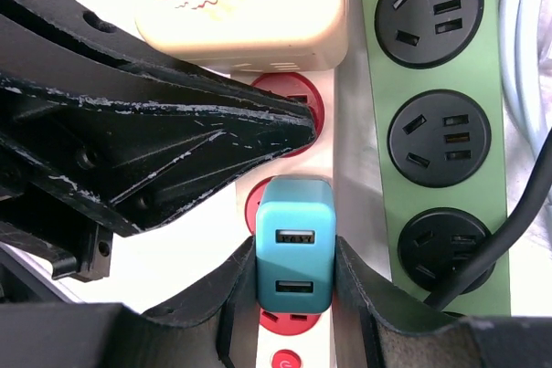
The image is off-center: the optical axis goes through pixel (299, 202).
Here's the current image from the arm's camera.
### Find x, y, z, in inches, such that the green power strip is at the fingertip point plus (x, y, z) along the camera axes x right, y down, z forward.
(2.1, -2.0, -0.6)

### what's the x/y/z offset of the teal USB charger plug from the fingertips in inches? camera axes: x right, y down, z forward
(0.0, -0.1, -1.2)

